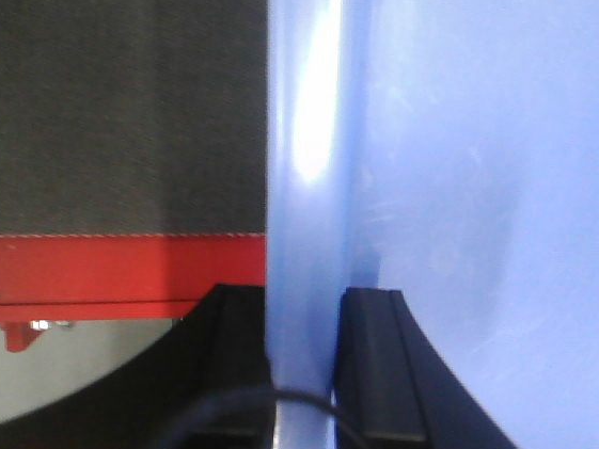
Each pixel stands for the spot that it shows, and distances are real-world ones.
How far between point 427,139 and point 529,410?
92 millimetres

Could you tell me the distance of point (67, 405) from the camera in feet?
0.232

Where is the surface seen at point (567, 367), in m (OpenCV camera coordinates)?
(0.080, 0.043, 0.161)

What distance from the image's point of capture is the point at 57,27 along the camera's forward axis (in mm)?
242

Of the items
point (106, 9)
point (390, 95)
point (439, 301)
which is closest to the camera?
point (390, 95)

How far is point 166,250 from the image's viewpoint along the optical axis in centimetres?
26.2

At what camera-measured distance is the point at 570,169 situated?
0.444 feet

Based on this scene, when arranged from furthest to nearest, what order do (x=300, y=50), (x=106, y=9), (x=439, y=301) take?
(x=106, y=9), (x=439, y=301), (x=300, y=50)

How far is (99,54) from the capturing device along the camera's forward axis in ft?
0.802

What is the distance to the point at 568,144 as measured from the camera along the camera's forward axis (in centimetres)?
13.3

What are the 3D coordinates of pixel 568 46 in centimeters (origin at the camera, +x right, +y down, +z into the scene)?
(6.3, -4.2, 12.4)

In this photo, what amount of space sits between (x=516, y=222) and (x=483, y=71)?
0.041m

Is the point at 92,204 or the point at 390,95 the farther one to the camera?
the point at 92,204

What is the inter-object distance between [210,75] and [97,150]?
65 millimetres

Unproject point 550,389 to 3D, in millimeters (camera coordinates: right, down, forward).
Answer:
(77, 50, 164)

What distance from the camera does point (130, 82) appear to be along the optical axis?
0.247 metres

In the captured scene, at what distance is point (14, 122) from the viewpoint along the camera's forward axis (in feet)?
0.813

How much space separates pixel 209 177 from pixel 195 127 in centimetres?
2.5

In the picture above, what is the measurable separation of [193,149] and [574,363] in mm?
180

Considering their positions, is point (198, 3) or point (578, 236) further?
point (198, 3)

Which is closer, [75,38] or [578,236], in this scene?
[578,236]

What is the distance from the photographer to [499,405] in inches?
6.52

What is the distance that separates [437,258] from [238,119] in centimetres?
14.0
